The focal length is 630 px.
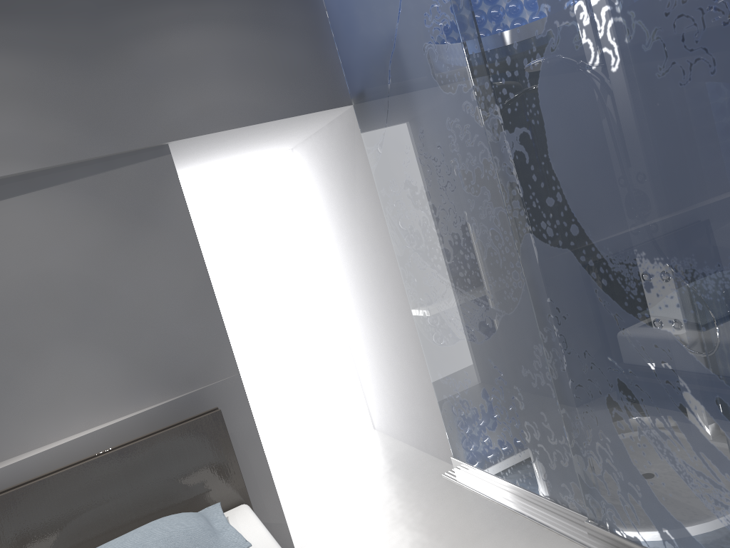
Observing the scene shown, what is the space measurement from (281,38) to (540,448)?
223 cm

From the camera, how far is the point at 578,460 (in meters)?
2.38

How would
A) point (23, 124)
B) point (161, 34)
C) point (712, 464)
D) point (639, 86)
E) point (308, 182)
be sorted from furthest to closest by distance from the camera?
point (308, 182)
point (161, 34)
point (23, 124)
point (712, 464)
point (639, 86)

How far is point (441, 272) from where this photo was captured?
292 cm

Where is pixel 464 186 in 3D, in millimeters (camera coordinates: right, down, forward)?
(402, -353, 2554)

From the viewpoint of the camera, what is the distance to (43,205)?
264cm

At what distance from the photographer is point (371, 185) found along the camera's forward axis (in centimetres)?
333

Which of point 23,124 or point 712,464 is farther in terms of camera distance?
point 23,124

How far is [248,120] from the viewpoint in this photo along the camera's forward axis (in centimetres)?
299

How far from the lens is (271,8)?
121 inches

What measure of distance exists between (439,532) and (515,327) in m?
1.02

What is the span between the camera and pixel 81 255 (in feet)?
8.85

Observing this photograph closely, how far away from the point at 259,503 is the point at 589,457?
1.52m

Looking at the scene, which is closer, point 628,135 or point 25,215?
point 628,135

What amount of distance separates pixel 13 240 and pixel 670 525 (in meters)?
2.67

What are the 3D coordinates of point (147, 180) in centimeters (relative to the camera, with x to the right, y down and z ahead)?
(-97, -41, 281)

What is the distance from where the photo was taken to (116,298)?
9.02ft

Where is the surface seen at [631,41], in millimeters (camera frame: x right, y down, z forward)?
(698, -607, 1654)

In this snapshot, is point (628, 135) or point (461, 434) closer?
point (628, 135)

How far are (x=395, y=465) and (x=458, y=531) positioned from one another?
0.93 meters

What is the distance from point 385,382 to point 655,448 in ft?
6.96

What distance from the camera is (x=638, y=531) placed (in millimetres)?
2199

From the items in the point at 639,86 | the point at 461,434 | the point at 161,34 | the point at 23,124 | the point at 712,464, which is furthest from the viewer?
the point at 461,434
